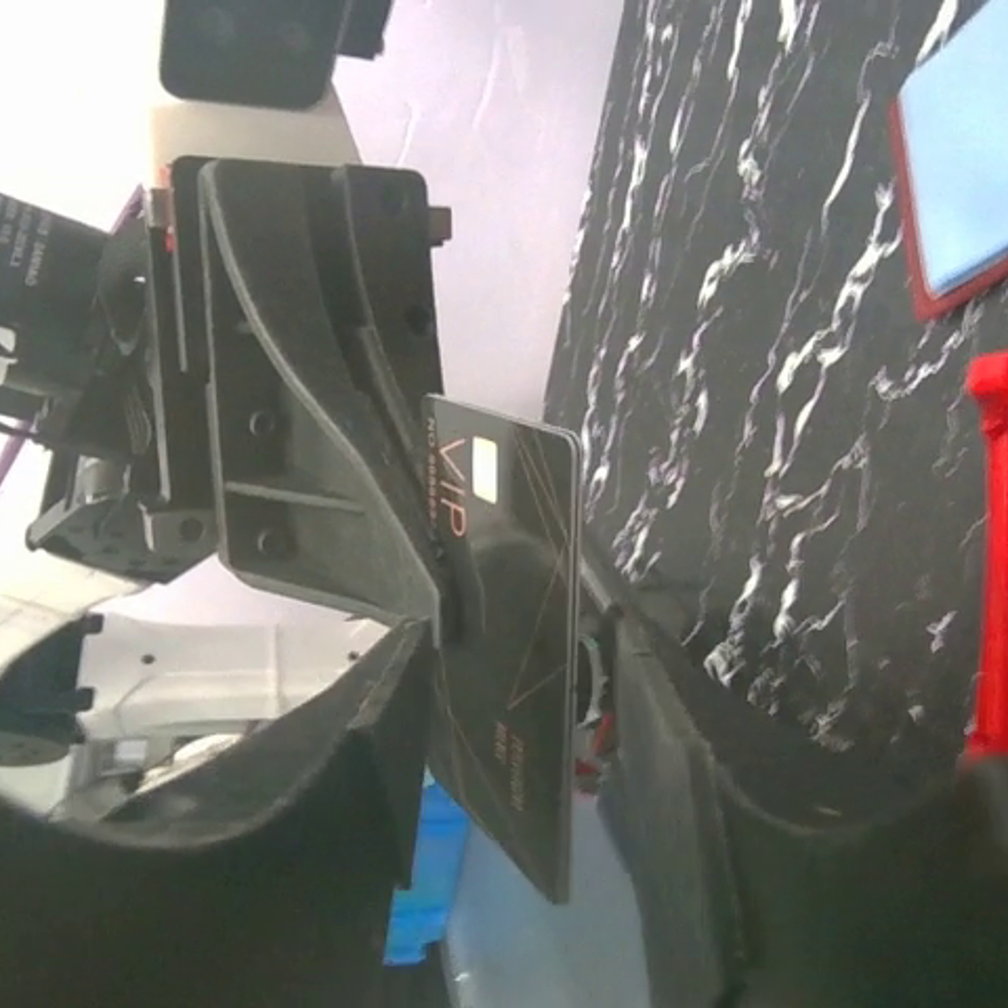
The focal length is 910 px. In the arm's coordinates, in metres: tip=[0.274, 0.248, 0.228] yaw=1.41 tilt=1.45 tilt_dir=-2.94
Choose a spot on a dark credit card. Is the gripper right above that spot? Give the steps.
Dark credit card: at (500, 477)
Spot straight below the gripper: (549, 631)
Gap right in the image: about -0.002 m
Gap up in the image: about 0.027 m
Image right, in the arm's axes = (cos(yaw), sin(yaw)) = (cos(1.41), sin(1.41)) = (0.160, 0.987)
Image up, in the arm's axes = (-sin(yaw), cos(yaw)) = (-0.987, 0.160)
Move = gap right * image right + gap up * image up = -0.002 * (0.160, 0.987) + 0.027 * (-0.987, 0.160) = (-0.027, 0.002) m
Goal = tip + move = (0.274, 0.248) + (-0.027, 0.002) = (0.247, 0.250) m
Distance to move = sqrt((-0.027)^2 + 0.002^2) = 0.027 m
Lined up (within 0.02 m)? 0.027 >= 0.02, so no
